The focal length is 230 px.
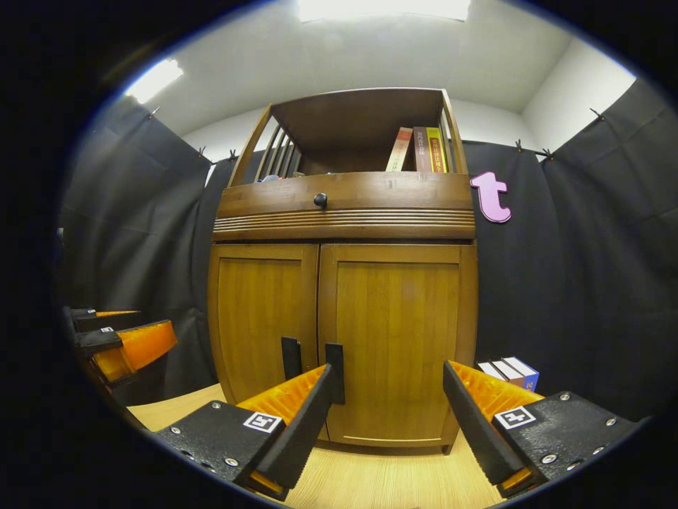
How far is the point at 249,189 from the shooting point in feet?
1.71

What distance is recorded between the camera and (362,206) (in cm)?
43.2

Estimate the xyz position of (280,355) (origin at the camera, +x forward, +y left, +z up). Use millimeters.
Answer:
(425, 133, -238)

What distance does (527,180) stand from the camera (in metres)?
0.81

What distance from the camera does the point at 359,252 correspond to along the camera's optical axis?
415 millimetres

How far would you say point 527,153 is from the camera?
83.2 cm

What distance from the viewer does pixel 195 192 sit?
1.25m

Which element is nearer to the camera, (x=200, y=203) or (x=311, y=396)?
(x=311, y=396)

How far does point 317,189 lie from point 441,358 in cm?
45.7

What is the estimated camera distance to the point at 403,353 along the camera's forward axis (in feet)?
1.18

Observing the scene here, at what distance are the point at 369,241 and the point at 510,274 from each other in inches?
29.88

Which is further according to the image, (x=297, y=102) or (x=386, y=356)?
(x=297, y=102)

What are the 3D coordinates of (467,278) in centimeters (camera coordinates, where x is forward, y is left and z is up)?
(34.9, -22.4, -4.7)

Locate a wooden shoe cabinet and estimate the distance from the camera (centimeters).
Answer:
[345,212], 44.0 centimeters

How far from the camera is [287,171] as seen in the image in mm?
917

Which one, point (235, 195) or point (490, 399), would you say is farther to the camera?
point (235, 195)

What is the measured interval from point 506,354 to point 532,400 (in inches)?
38.70

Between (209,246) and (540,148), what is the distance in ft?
9.03
